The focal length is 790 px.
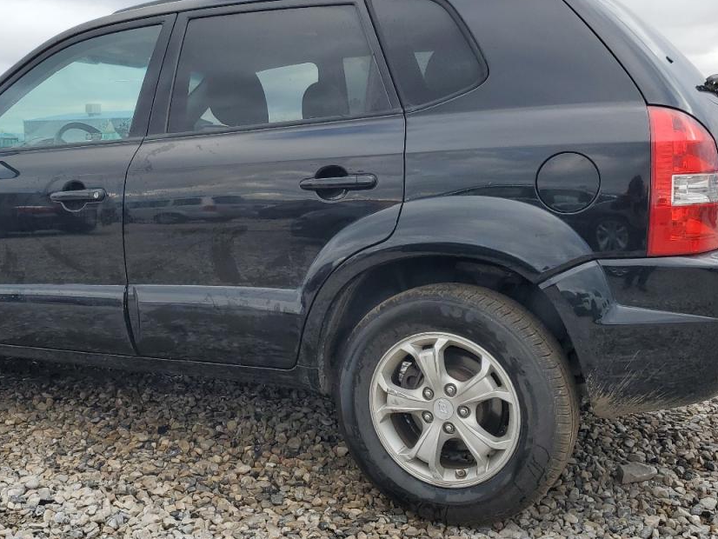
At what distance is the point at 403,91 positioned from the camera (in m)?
2.72

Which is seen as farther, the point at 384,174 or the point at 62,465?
the point at 62,465

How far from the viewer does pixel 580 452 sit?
10.7 feet

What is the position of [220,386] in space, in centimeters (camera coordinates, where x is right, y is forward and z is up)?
(-72, 406, -61)

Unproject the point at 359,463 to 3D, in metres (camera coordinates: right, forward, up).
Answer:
(0.00, 2.74, -0.66)

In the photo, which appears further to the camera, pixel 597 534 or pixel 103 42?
pixel 103 42

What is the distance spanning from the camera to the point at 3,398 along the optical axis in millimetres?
3899

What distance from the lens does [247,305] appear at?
9.28 ft

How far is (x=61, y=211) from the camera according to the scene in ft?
10.3

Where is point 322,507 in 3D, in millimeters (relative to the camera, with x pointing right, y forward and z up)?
(-133, 2819, -842)

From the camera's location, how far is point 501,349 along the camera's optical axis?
249 cm

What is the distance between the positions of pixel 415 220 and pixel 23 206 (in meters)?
1.72

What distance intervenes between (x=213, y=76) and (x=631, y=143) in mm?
1568

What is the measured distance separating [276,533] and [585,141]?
5.21 feet

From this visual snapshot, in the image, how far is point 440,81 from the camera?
2.70 m

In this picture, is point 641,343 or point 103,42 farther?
point 103,42

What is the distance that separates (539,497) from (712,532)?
60 centimetres

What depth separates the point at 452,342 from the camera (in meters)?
2.56

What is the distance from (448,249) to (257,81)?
1049mm

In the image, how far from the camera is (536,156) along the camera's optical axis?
247cm

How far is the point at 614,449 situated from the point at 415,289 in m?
1.29
